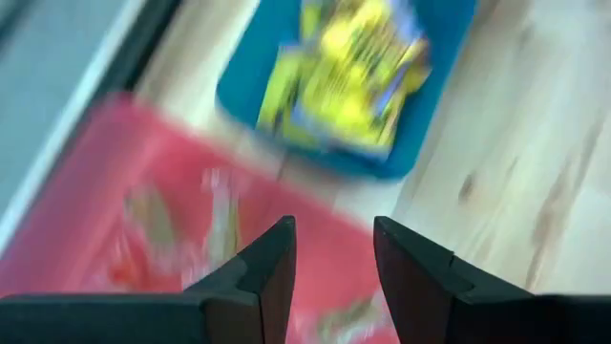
the blue bin seen at (352, 86) lateral offset from the jaws: 2.1cm to the right.
TCP lateral offset to the pink bin seen at (115, 229): 15.4cm to the left.
hand-cam up/down offset from the gripper's centerline to the pink bin seen at (115, 229): 6.1cm down.
the pink bin seen at (115, 229) ahead of fingertips along the gripper's pointing direction: 10.3cm.
hand-cam up/down offset from the gripper's centerline to the blue bin seen at (352, 86): 3.9cm up.
